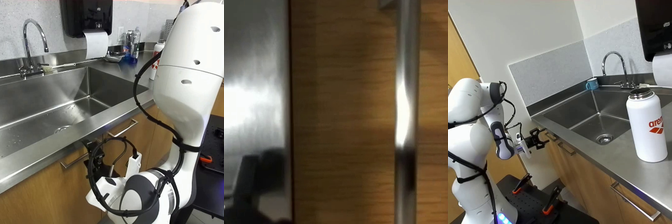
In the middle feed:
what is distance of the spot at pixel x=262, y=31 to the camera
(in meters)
0.153 meters
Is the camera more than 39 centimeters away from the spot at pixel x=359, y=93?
no
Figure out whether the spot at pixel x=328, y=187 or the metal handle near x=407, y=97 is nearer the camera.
the metal handle near x=407, y=97
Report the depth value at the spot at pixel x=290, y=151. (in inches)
6.3 inches
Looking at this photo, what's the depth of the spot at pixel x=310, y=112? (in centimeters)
18.7 centimeters
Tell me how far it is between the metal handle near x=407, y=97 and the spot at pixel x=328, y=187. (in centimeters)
6.5 centimeters
